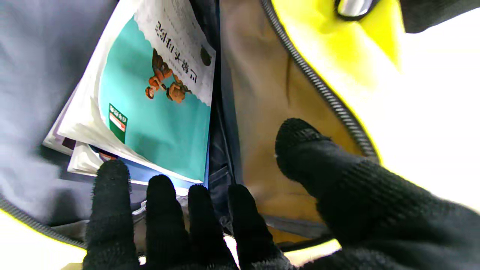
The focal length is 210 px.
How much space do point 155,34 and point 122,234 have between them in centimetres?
16.9

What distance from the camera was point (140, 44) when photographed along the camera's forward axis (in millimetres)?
169

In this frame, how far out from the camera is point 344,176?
0.063m

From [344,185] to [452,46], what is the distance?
0.644 metres

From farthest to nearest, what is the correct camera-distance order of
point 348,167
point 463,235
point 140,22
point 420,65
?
1. point 420,65
2. point 140,22
3. point 348,167
4. point 463,235

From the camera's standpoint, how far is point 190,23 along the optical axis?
230 millimetres

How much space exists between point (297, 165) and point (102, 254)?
0.077m

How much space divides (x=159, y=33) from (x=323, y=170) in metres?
0.187

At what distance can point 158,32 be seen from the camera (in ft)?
0.616

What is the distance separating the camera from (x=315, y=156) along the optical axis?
0.241ft

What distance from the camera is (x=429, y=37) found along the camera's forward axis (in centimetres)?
48.9

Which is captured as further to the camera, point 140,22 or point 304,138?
point 140,22

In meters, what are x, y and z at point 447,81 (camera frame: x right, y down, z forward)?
(0.469, -0.117, 0.436)

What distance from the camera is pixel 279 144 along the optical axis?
3.37 inches

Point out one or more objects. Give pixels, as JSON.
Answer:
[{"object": "zipper", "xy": [319, 90]}, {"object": "books", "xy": [150, 112]}]

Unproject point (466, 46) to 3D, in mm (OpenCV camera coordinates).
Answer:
(514, -193, 436)

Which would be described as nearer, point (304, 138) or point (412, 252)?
point (412, 252)

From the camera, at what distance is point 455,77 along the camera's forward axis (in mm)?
431
